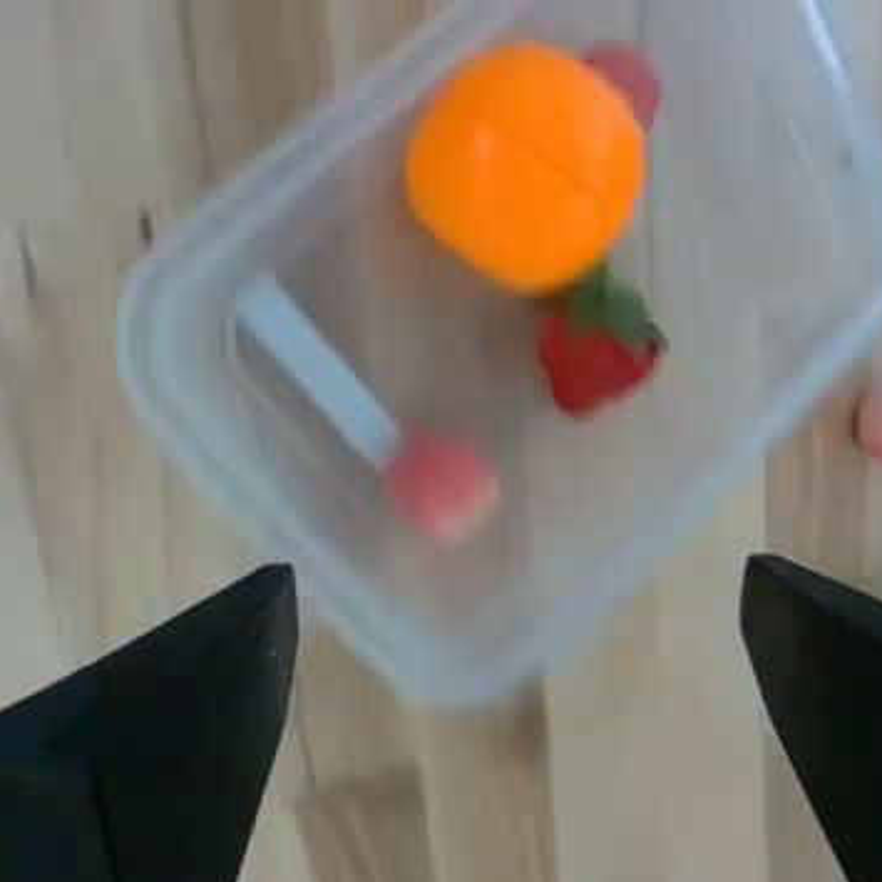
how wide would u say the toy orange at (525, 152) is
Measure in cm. 4.9
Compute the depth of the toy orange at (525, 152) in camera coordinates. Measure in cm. 16.6
